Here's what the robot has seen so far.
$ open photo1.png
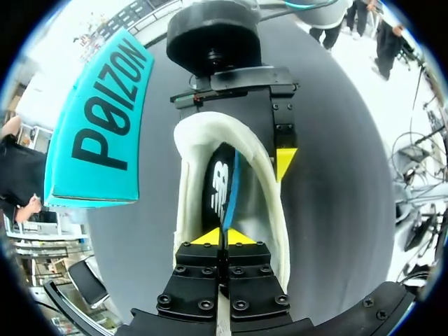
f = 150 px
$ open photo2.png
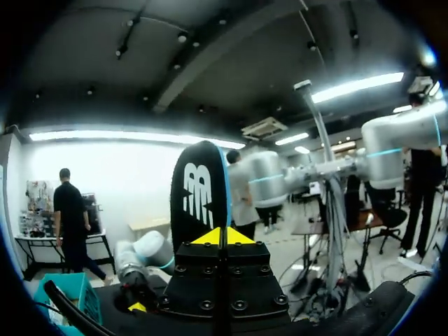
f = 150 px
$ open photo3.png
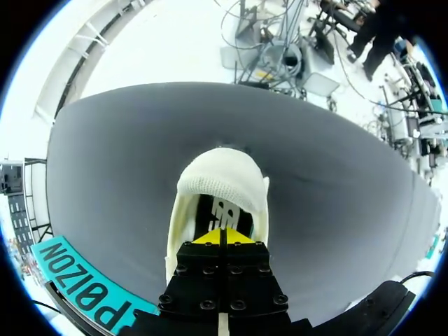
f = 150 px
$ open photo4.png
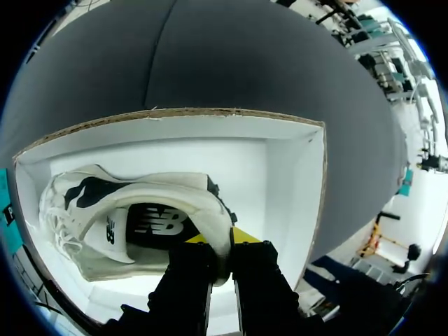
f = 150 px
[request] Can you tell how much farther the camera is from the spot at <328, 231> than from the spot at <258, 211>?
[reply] 2.9 in
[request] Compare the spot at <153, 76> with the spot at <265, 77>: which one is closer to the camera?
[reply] The spot at <153, 76>
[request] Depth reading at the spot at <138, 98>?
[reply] 5.9 in
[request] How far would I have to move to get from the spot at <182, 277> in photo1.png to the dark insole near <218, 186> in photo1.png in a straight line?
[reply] 3.0 in
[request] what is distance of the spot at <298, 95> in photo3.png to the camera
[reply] 30.8 in
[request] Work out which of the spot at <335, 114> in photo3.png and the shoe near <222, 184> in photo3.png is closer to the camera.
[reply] The shoe near <222, 184> in photo3.png
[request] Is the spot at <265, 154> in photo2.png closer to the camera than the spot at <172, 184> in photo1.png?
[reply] No
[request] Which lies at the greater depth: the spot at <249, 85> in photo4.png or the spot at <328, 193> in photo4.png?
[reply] The spot at <328, 193> in photo4.png
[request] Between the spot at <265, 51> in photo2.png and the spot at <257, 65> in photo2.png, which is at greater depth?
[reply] The spot at <257, 65> in photo2.png
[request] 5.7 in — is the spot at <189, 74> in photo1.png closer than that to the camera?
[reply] No
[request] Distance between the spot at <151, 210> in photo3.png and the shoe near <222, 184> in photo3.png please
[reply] 6.1 in
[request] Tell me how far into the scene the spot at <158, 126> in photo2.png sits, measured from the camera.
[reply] 118.3 in
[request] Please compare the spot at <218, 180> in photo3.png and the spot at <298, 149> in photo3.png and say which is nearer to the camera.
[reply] The spot at <218, 180> in photo3.png
